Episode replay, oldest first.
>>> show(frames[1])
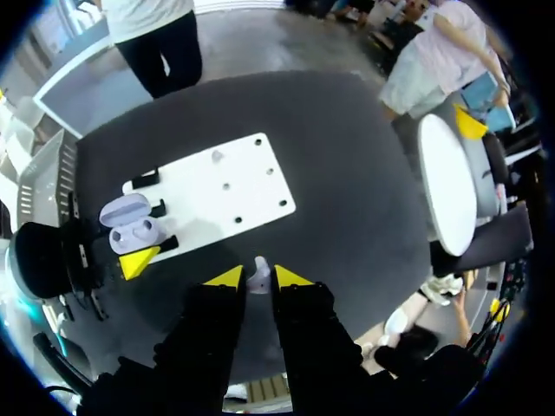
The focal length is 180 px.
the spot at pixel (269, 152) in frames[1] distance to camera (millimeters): 326
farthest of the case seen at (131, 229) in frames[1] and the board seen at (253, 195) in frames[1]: board
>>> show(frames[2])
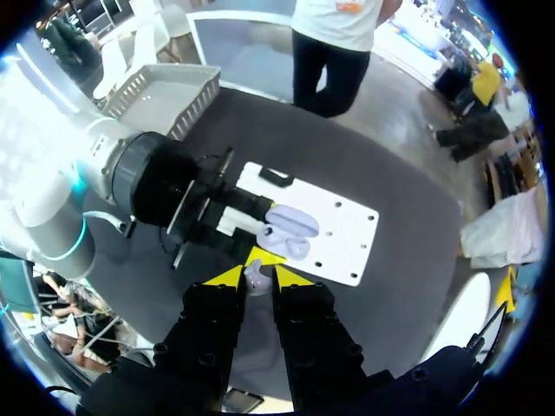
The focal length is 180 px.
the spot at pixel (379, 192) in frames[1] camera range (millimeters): 356
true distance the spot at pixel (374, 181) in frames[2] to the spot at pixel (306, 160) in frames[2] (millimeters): 161
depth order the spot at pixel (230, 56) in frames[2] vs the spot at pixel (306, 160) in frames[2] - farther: spot at pixel (230, 56) in frames[2]
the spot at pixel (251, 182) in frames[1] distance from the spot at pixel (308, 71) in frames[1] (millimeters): 349
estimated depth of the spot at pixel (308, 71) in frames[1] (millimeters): 385
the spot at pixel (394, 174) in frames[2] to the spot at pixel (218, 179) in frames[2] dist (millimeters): 403
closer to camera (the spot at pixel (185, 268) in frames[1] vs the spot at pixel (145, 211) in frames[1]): spot at pixel (145, 211) in frames[1]
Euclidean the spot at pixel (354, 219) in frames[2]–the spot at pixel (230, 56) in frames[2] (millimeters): 1858
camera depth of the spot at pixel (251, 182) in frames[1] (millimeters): 313
